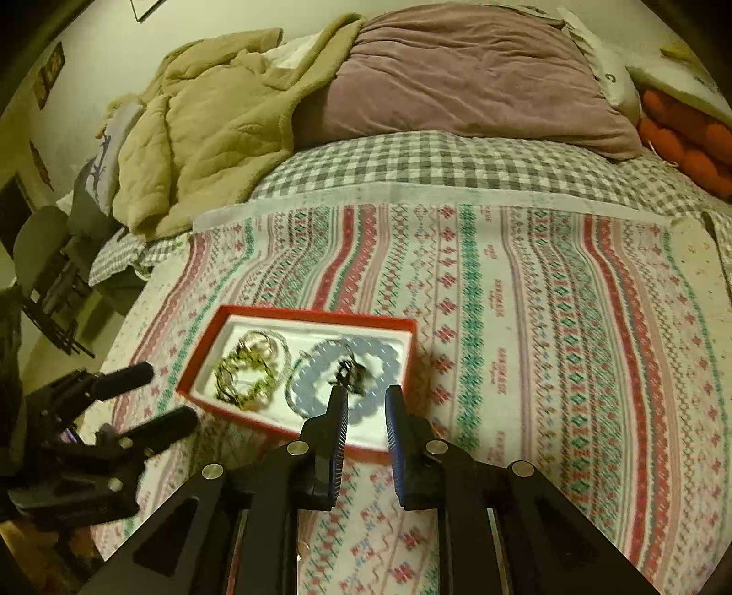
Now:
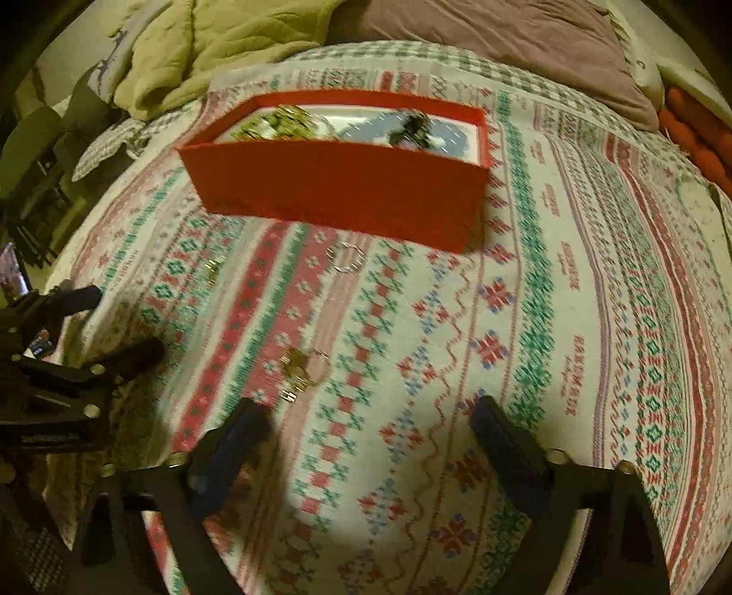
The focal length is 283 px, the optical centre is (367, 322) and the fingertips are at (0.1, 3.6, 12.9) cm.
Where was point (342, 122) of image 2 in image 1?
[297, 346]
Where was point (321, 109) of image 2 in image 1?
[279, 326]
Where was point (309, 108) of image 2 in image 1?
[270, 324]
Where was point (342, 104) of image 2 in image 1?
[296, 320]
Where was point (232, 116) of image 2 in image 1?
[208, 337]
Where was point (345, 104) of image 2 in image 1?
[298, 320]
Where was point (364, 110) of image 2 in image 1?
[314, 329]
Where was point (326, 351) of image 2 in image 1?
[306, 545]
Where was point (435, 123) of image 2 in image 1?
[372, 346]
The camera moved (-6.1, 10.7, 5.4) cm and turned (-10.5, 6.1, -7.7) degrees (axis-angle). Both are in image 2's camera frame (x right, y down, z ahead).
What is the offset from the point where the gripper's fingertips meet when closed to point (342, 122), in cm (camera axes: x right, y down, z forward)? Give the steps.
Match in image 1: (297, 346)
Lens distortion: too large to triangulate
Depth ~ 15.8 cm
Right of the camera ~ -1.7 cm
Down from the camera ~ -13.7 cm
Offset = (right, down, depth) - fingertips = (-1.7, -13.7, 15.8) - (0.1, 3.6, 12.9) = (-1.8, -17.3, 2.9) cm
Between the fingers? no
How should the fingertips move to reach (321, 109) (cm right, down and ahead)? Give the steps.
Match in image 1: (279, 326)
Lens distortion: too large to triangulate
Depth ~ 16.3 cm
Right of the camera ~ -3.4 cm
Down from the camera ~ -15.7 cm
Offset = (right, down, depth) - fingertips = (-3.4, -15.7, 16.3) - (0.1, 3.6, 12.9) = (-3.5, -19.3, 3.4) cm
Between the fingers? no
